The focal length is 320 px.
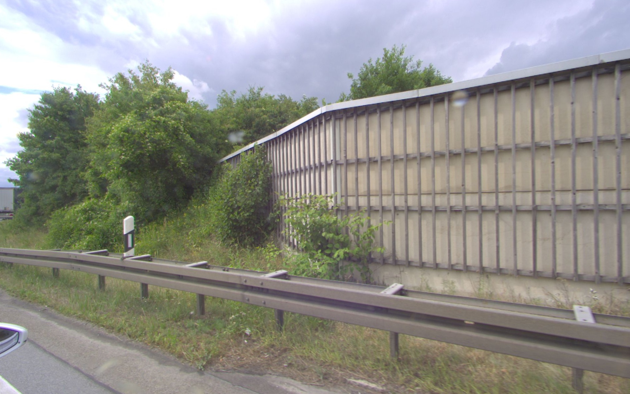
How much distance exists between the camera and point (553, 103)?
155 inches

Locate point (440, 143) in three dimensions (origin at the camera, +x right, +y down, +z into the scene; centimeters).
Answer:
(181, -74, 471)

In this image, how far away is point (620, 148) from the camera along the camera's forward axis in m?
3.61

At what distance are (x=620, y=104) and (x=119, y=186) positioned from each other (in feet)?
49.8

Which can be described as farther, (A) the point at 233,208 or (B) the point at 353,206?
(A) the point at 233,208

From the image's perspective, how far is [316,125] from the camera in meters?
6.04

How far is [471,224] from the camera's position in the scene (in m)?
4.48

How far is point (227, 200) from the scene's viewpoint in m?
7.73

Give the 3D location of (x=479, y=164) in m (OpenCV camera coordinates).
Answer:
(2.24, -0.43, 4.44)

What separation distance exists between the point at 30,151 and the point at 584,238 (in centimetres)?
2803

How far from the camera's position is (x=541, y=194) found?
4.07 metres

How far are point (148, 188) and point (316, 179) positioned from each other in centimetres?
775

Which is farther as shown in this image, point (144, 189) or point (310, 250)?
point (144, 189)

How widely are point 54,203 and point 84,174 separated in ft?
11.2

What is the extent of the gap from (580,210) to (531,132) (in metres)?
1.05

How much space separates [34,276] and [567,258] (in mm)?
8925

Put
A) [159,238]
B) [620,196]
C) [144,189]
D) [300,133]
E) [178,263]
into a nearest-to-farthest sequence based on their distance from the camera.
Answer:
[620,196] < [300,133] < [178,263] < [159,238] < [144,189]

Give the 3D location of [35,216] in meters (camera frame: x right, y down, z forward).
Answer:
(-16.92, 1.14, 19.61)

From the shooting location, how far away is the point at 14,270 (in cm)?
687

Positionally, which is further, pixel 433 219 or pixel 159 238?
pixel 159 238

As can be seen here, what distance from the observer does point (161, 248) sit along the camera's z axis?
9.66 m

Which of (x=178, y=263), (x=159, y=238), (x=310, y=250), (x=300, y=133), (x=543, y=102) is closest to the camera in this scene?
(x=543, y=102)

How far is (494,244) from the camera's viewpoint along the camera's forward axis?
14.2 feet
